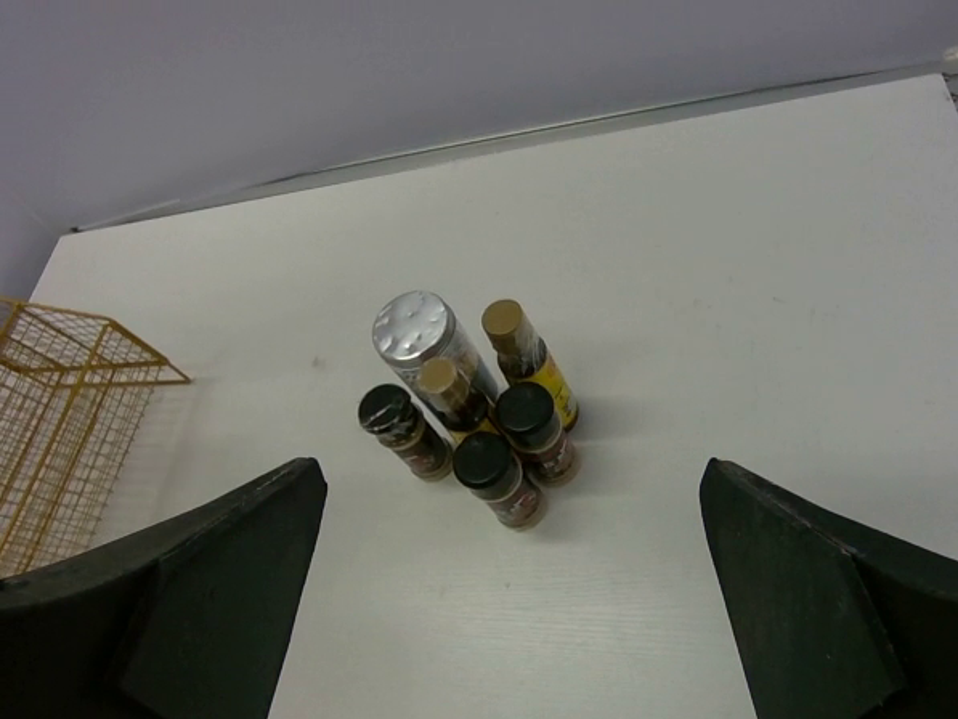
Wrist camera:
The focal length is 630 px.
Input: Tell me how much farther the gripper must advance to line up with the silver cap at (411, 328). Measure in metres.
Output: Around 0.227 metres.
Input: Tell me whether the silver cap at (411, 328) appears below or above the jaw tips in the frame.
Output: Above.
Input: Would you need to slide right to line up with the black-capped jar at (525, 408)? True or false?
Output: True.
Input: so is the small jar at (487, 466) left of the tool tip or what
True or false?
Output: True.
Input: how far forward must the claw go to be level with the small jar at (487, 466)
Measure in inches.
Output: Around 5.9 inches.
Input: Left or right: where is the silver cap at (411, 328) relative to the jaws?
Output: Left.
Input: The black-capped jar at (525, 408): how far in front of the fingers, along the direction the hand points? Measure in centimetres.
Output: Around 18.5 centimetres.
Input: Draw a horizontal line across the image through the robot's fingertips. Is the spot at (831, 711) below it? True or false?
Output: True.
